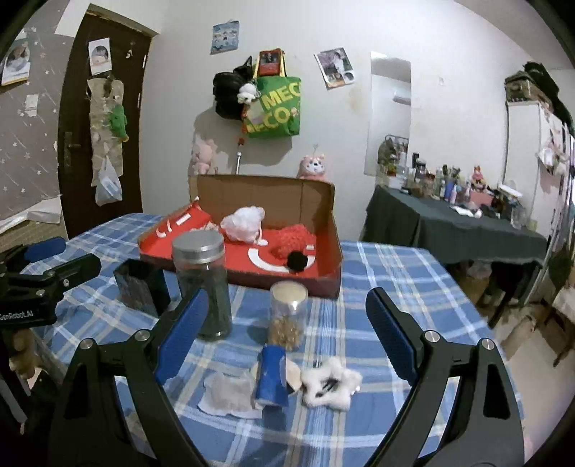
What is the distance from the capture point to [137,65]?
1100 millimetres

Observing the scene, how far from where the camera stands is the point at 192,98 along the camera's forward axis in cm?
130.1

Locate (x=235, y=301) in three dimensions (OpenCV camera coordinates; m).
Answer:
(-0.073, 0.106, 0.310)

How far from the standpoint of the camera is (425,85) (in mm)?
1064

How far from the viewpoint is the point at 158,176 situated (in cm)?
154.3

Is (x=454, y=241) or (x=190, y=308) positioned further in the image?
(x=454, y=241)

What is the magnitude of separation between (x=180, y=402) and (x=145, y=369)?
0.558 ft

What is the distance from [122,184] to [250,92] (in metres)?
1.182

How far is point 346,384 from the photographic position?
17.5cm

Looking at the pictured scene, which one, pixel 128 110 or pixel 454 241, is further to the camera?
pixel 128 110

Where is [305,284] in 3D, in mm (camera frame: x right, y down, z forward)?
(29, 81, 317)

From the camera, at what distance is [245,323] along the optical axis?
0.272 metres

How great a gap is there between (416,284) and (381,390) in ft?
0.820

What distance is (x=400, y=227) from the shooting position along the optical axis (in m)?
0.916

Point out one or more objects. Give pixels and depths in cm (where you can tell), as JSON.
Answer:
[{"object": "white fluffy puff", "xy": [242, 219], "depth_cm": 45.9}, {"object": "white fluffy star", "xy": [330, 386], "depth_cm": 17.8}, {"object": "cluttered dark side table", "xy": [449, 223], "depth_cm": 72.2}, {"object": "blue roll", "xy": [272, 375], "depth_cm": 17.6}, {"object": "metal lid", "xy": [199, 246], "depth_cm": 19.9}, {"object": "small glass jar", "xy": [287, 313]}]

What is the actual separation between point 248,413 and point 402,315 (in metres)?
0.173

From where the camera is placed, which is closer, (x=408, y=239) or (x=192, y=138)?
(x=408, y=239)

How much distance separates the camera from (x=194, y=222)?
52.2cm
